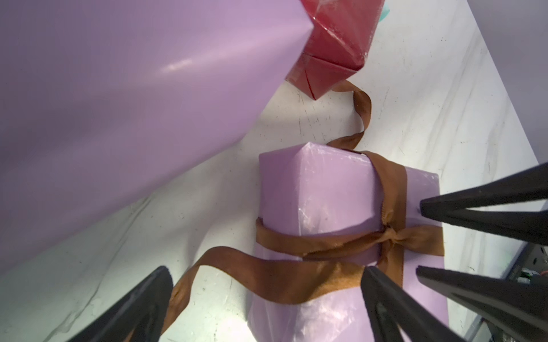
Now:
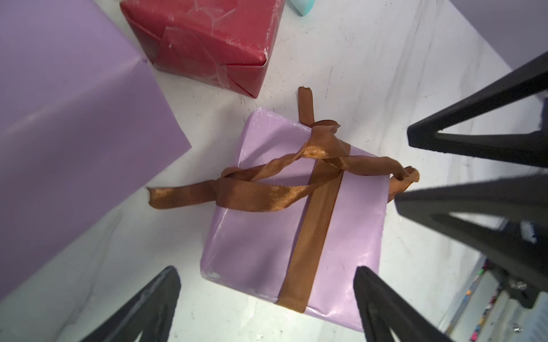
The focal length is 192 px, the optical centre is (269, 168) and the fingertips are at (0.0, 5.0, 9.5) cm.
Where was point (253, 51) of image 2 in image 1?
[353, 51]
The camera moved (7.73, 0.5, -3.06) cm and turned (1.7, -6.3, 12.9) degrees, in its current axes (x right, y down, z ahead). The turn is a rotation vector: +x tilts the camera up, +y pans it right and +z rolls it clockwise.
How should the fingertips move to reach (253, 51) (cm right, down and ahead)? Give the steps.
Match in image 1: (353, 51)
Lens distortion: small
Corrected for the turn = (353, 51) rotated by (-1.7, 6.3, -12.9) degrees = (348, 35)
Shift in x = 348 - 253 = 95 px
Pixels from centre = 348 - 269 = 79 px
Depth = (focal length * move right - pixels from centre * move ahead) / shift = (192 * 7.73 - 79 * (-3.06)) / 95 = (1484.16 - (-241.74)) / 95 = 1725.9 / 95 = 18.2 cm
Right of the camera ~ -1.5 cm
Down from the camera ~ -10.5 cm
From the fingertips = (right, down, depth) - fingertips = (-1.5, -10.5, 18.2) - (0.0, 5.0, 9.5) = (-1.5, -15.5, 8.7) cm
Between the fingers? no
